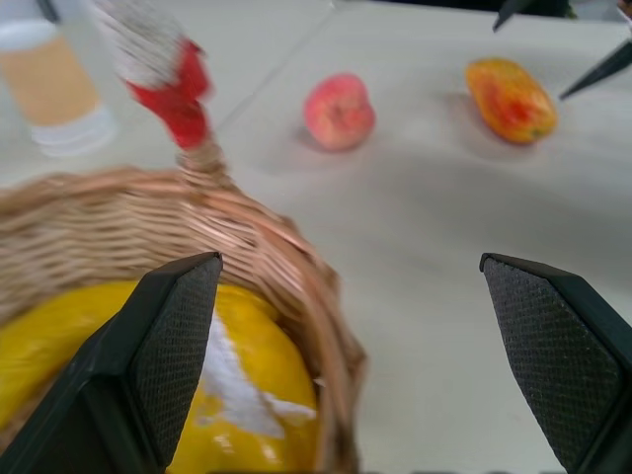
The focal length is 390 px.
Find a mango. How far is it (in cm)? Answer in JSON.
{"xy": [514, 106], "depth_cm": 31.7}
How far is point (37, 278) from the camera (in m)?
0.190
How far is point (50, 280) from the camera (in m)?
0.195
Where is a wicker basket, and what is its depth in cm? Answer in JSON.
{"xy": [106, 226], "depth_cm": 18.7}
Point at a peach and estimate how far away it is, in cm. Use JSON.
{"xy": [339, 114], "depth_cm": 31.0}
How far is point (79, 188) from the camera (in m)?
0.169
